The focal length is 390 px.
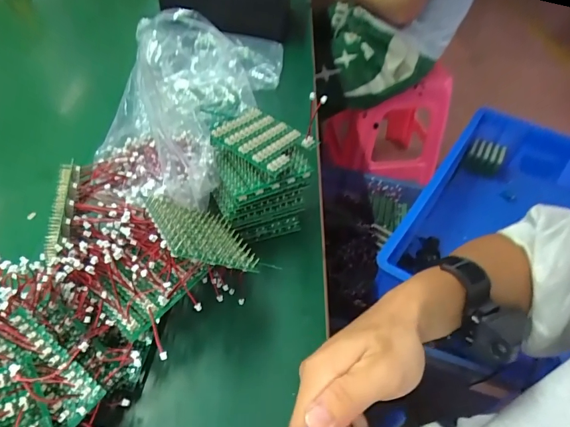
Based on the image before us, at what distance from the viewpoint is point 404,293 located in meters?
0.293

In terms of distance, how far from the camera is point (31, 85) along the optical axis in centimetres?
122.5

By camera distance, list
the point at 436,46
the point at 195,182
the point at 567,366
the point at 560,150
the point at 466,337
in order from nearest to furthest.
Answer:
the point at 567,366
the point at 466,337
the point at 195,182
the point at 560,150
the point at 436,46

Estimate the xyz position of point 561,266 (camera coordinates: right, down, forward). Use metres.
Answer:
(0.227, 0.043, 0.321)

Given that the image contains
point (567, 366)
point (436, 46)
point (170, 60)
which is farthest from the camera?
point (436, 46)

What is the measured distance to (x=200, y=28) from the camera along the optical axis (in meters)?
0.627

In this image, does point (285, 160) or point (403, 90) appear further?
point (403, 90)

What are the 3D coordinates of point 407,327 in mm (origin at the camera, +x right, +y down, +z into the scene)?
(81, 76, 258)

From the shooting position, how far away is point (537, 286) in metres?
0.339

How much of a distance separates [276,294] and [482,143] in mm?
970

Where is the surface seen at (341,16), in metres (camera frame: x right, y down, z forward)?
(0.196, -0.683, 1.353)

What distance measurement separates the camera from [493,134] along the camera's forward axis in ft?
3.686

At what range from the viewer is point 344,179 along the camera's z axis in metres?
1.103

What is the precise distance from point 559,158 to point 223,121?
1.007 meters

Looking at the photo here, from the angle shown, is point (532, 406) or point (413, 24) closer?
point (532, 406)

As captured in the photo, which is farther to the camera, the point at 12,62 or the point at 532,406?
the point at 12,62

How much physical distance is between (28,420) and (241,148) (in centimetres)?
26.8

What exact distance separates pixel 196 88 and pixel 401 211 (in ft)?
2.316

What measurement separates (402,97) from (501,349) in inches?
46.21

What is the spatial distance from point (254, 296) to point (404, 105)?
117.8 cm

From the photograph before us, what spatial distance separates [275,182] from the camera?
1.255 ft

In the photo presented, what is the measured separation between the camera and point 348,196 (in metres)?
1.082

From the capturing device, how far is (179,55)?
0.614 m
